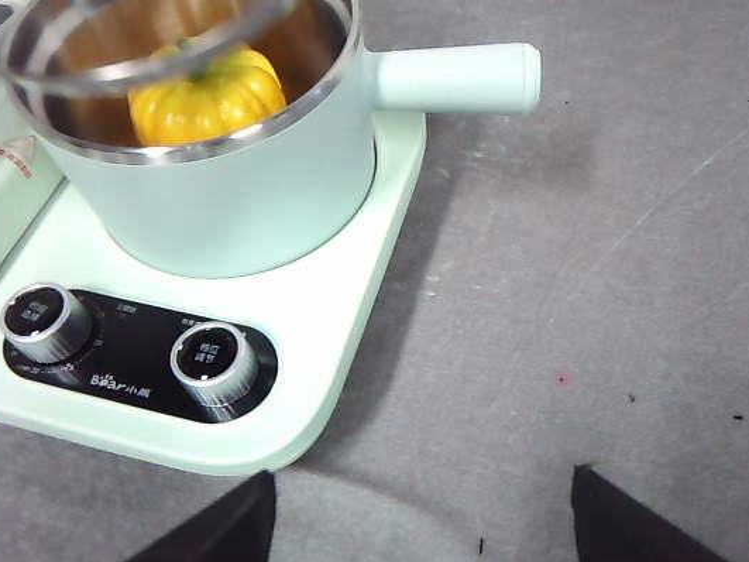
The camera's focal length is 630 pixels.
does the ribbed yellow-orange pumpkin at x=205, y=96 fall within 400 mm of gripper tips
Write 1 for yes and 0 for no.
1

